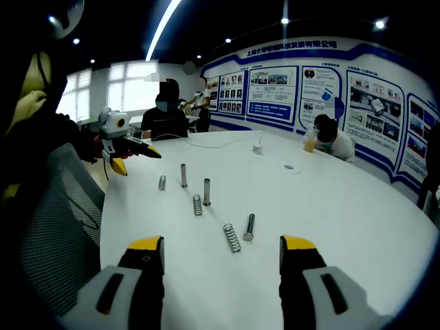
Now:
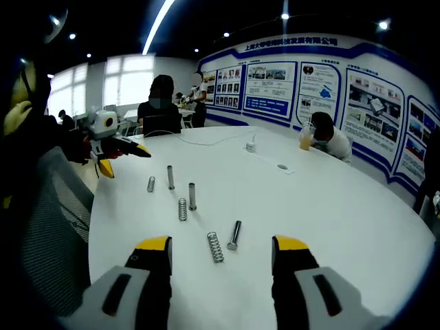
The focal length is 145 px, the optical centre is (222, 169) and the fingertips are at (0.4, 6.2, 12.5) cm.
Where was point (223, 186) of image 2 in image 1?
[234, 184]
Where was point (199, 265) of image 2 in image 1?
[215, 256]
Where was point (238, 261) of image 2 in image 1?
[252, 253]
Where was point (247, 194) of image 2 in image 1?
[258, 191]
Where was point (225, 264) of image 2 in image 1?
[241, 254]
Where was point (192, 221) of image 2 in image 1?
[207, 216]
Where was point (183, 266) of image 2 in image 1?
[197, 259]
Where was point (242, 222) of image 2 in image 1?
[255, 215]
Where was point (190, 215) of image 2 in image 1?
[204, 210]
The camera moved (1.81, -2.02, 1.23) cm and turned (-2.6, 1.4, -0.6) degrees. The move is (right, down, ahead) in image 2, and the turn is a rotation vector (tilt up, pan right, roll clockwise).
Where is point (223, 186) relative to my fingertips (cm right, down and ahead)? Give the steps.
Same point in image 1: (234, 184)
Lens distortion: small
With the camera's turn undone = (234, 184) rotated by (2.6, -1.4, 0.6) degrees = (230, 177)
Shift in y = 177 - 186 = -9 px, too small to triangulate
Estimated depth ≈ 36.2 cm
Right of the camera ≈ 0.1 cm
Down from the camera ≈ 4.2 cm
From the fingertips = (right, down, depth) - fingertips = (0.1, 4.2, 36.2) - (0.4, 6.2, 12.5) = (-0.3, -2.0, 23.7) cm
If I closed now, would that point be between the fingertips? no
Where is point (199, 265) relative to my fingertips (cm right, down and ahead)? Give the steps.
Same point in image 1: (215, 256)
Lens distortion: too large to triangulate
Estimated depth ≈ 17.3 cm
Right of the camera ≈ -3.2 cm
Down from the camera ≈ 13.6 cm
From the fingertips = (right, down, depth) - fingertips = (-3.2, 13.6, 17.3) - (0.4, 6.2, 12.5) = (-3.6, 7.4, 4.8) cm
If I closed now, would that point be between the fingertips? no
